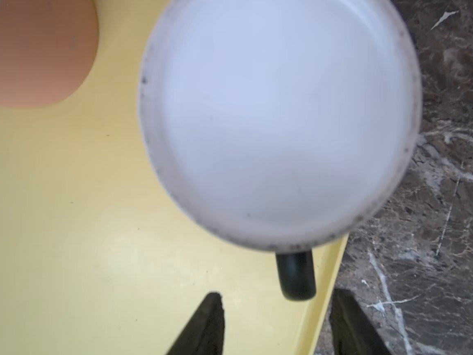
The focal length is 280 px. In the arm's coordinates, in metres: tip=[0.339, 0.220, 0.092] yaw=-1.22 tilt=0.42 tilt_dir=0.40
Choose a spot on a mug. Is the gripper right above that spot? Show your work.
Mug: at (279, 81)
Where the gripper would land: (276, 277)
Gap right in the picture ≈ 0.002 m
Gap up in the picture ≈ 0.066 m
Picture right, in the arm's axes = (cos(yaw), sin(yaw)) = (cos(-1.22), sin(-1.22)) = (0.344, -0.939)
Picture up, in the arm's axes = (-sin(yaw), cos(yaw)) = (0.939, 0.344)
Move = gap right * picture right + gap up * picture up = 0.002 * (0.344, -0.939) + 0.066 * (0.939, 0.344) = (0.063, 0.021) m
Goal = tip + move = (0.339, 0.220) + (0.063, 0.021) = (0.402, 0.241) m
Length of the move = sqrt(0.063^2 + 0.021^2) = 0.066 m
Lined up (within 0.02 m)? 0.066 >= 0.02, so no
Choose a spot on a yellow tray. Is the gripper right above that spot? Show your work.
Yellow tray: at (53, 271)
Where the gripper would land: (276, 277)
Gap right in the picture ≈ -0.143 m
Gap up in the picture ≈ -0.025 m (as if seen from straight overhead; perspective puts the point's pixel above the landing spot)
Picture right, in the arm's axes = (cos(yaw), sin(yaw)) = (cos(-1.22), sin(-1.22)) = (0.344, -0.939)
Picture up, in the arm's axes = (-sin(yaw), cos(yaw)) = (0.939, 0.344)
Move = gap right * picture right + gap up * picture up = -0.143 * (0.344, -0.939) + (-0.025) * (0.939, 0.344) = (-0.073, 0.126) m
Goal = tip + move = (0.339, 0.220) + (-0.073, 0.126) = (0.266, 0.346) m
Length of the move = sqrt((-0.073)^2 + 0.126^2) = 0.146 m
Lined up (within 0.02 m)? 0.146 >= 0.02, so no
